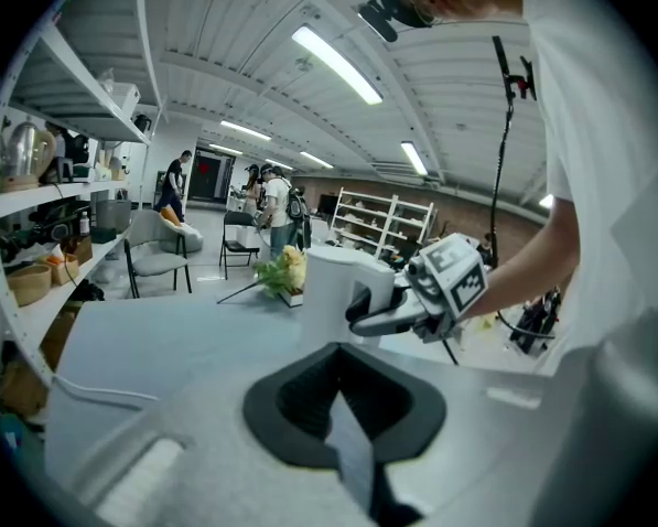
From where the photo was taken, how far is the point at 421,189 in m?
3.957

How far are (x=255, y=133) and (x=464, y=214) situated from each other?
210.42 inches

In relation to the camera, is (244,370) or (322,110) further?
(322,110)

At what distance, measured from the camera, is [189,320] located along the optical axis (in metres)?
0.319

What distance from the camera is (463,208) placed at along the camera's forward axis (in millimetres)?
3336

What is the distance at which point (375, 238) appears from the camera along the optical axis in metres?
4.673

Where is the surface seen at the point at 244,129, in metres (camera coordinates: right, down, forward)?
(-1.899, -2.969, 2.874)

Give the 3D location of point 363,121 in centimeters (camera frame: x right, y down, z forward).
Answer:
(61.3, -260.4, 246.8)

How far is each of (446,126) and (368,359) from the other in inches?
124.86

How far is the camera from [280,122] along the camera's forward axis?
3114 mm

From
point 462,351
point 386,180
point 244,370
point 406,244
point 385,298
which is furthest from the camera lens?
point 386,180

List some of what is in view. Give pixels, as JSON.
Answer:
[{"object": "kettle", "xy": [331, 291]}]

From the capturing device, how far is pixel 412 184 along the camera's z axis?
4025mm

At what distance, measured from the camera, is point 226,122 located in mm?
2599

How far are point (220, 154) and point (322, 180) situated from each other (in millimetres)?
3806

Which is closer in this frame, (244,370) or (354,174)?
(244,370)

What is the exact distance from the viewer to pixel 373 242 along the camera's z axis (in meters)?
4.605

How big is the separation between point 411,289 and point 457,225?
4.552 meters
